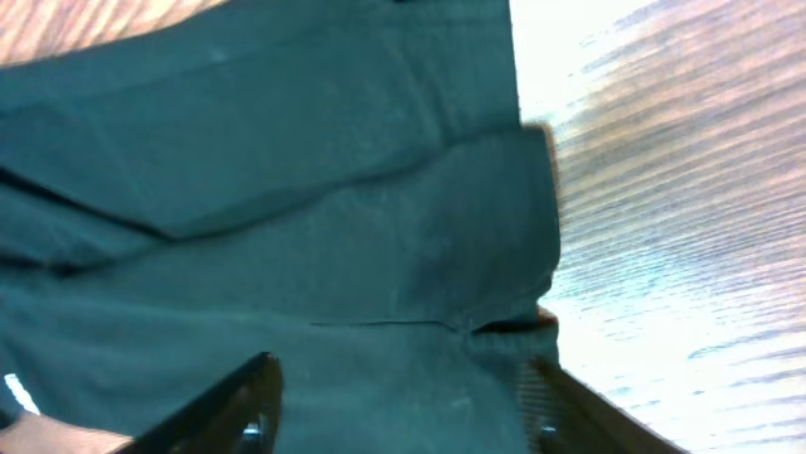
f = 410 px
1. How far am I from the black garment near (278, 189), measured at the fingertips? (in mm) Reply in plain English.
The Euclidean distance from the gripper fingertips to the black garment near (278, 189) is 139 mm.
